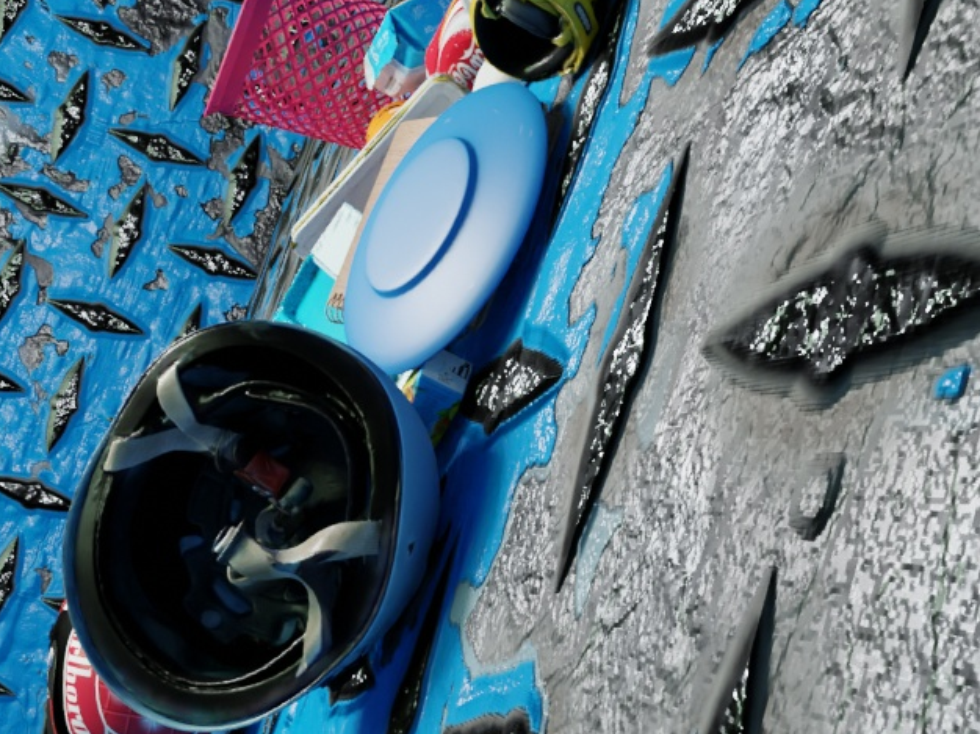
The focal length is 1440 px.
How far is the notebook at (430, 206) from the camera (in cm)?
103.6
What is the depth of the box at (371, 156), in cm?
124.8
